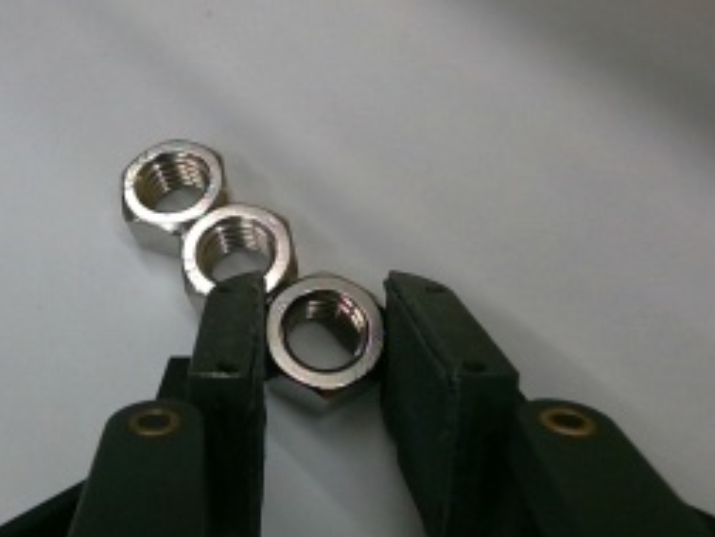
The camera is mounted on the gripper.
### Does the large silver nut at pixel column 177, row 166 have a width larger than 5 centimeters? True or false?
False

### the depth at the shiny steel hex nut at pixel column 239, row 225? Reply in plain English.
The shiny steel hex nut at pixel column 239, row 225 appears at a camera distance of 11.8 centimeters.

